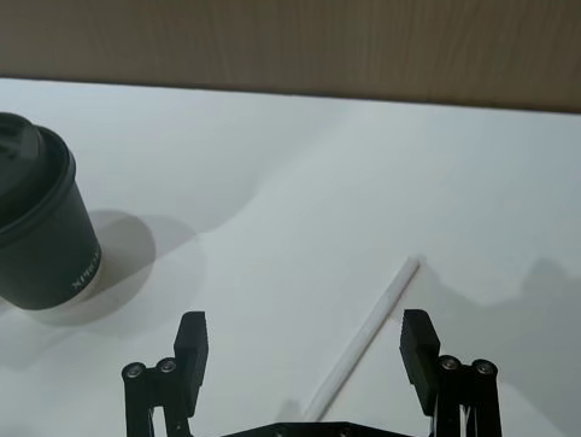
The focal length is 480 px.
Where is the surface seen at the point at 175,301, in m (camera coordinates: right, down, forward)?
(-0.073, 0.052, 0.298)

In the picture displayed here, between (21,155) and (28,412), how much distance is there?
142 millimetres

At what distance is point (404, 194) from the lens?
346 mm

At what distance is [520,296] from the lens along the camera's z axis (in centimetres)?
28.8

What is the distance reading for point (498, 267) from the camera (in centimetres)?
30.2

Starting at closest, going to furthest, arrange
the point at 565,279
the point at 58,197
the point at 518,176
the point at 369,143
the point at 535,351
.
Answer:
1. the point at 58,197
2. the point at 535,351
3. the point at 565,279
4. the point at 518,176
5. the point at 369,143

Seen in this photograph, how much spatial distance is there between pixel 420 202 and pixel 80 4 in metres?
0.33

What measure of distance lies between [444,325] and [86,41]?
1.266 ft

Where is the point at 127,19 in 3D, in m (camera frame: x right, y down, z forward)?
(-0.141, -0.171, 0.401)

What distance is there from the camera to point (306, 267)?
0.31 metres

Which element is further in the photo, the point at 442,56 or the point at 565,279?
the point at 442,56

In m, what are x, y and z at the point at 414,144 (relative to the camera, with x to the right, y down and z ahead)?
(0.097, -0.059, 0.378)

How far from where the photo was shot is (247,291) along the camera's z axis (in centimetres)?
30.0

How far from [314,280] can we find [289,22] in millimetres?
210

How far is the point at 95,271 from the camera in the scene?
294 mm

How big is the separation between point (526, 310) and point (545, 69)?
19.8 cm

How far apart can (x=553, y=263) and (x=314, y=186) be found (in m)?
0.17

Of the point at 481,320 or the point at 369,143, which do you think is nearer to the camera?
the point at 481,320

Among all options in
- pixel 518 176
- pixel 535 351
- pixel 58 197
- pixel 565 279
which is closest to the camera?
pixel 58 197

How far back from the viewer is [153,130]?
0.41m

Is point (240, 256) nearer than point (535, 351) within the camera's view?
No

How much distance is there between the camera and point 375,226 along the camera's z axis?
1.078ft

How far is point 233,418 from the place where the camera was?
0.25 m
